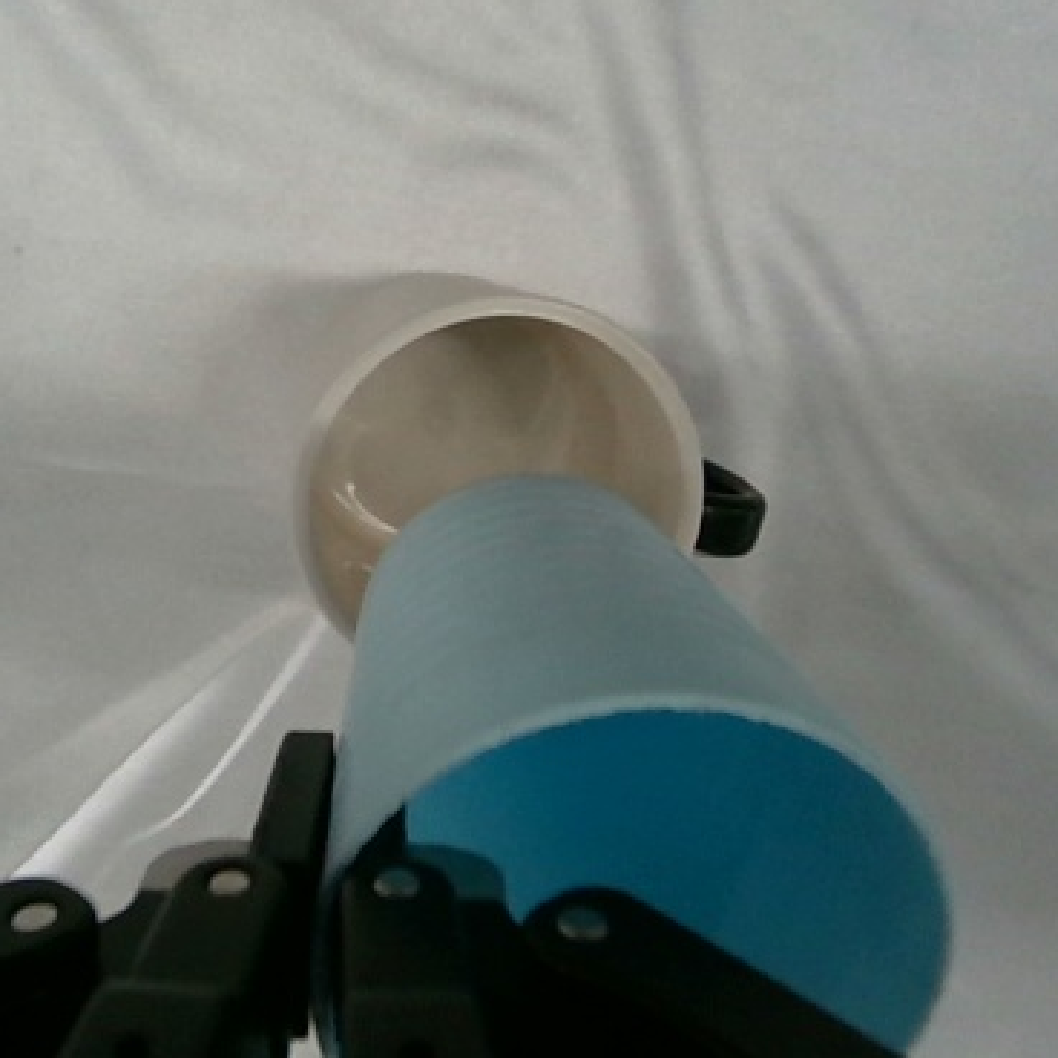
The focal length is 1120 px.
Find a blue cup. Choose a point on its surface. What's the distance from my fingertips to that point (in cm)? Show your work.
Where the fingertips would meet: pixel (341, 830), depth ≈ 16.4 cm
Blue cup: pixel (642, 705), depth ≈ 11.7 cm
Ahead = object depth - fingertip depth = 11.7 - 16.4 = -4.7 cm
Right of the fingertips ≈ 3.5 cm
Down from the fingertips ≈ -3.1 cm
Total distance = √(ahead² + right² + down²) = √((-4.7)² + 3.5² + (-3.1)²) = 6.6 cm
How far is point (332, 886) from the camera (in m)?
0.13
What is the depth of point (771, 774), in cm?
17.5
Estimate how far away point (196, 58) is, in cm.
30.0
